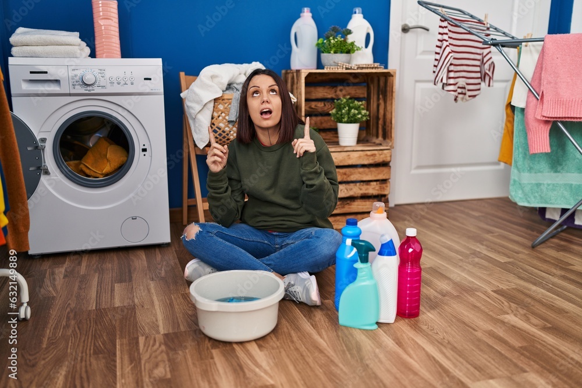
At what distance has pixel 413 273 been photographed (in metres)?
1.54

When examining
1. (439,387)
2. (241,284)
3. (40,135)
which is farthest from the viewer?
(40,135)

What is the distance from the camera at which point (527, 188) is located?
2445mm

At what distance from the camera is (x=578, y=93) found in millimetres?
2074

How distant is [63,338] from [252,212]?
72cm

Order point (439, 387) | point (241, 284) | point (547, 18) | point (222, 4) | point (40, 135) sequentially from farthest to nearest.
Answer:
point (547, 18) → point (222, 4) → point (40, 135) → point (241, 284) → point (439, 387)

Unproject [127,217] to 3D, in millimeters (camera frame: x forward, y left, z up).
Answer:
(2277, 702, -103)

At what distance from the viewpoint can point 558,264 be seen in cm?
210

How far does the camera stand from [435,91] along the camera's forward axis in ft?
10.3

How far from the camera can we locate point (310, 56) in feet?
9.04

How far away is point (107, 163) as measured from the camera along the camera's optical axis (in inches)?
88.7

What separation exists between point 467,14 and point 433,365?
1774mm

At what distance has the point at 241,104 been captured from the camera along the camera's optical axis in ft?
5.82

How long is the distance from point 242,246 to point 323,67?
54.5 inches

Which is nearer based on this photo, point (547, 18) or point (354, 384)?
point (354, 384)

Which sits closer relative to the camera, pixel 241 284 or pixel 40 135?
pixel 241 284

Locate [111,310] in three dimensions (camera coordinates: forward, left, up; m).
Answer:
(1.66, 0.56, -0.37)

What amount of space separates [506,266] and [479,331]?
2.21ft

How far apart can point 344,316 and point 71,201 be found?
1303mm

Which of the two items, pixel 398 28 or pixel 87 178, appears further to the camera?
pixel 398 28

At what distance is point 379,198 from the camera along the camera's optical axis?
9.02 feet

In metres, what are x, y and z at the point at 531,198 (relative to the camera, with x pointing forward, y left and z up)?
(2.45, -1.11, -0.02)

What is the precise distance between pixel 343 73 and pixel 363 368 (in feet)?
6.14
